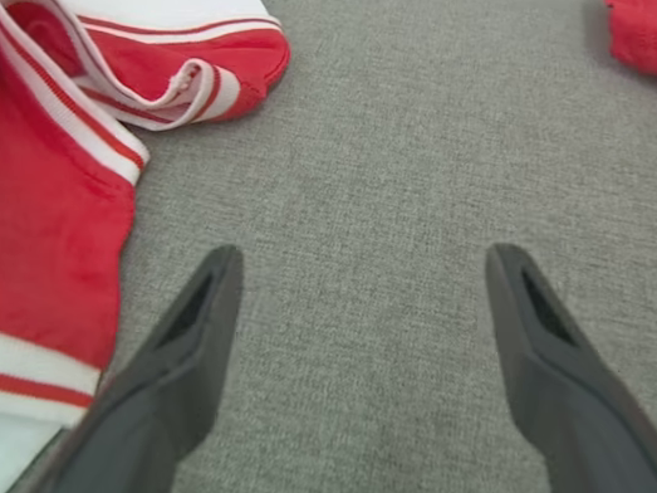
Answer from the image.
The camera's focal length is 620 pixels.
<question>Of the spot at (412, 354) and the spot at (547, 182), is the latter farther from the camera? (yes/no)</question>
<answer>yes</answer>
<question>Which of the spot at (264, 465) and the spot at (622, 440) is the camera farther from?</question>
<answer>The spot at (264, 465) is deeper.</answer>
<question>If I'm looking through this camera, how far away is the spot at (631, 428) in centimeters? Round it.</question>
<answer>7 centimetres or so.</answer>
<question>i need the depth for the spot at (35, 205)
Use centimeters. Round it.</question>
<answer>17 centimetres, roughly.</answer>
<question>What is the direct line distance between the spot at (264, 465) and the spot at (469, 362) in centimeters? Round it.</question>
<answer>Looks like 6 centimetres.</answer>
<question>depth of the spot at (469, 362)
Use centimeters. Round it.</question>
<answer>I'd estimate 17 centimetres.</answer>
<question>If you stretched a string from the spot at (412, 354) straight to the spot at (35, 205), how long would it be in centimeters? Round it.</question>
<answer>Somewhere around 11 centimetres.</answer>
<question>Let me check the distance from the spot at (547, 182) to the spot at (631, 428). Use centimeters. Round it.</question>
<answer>16 centimetres</answer>
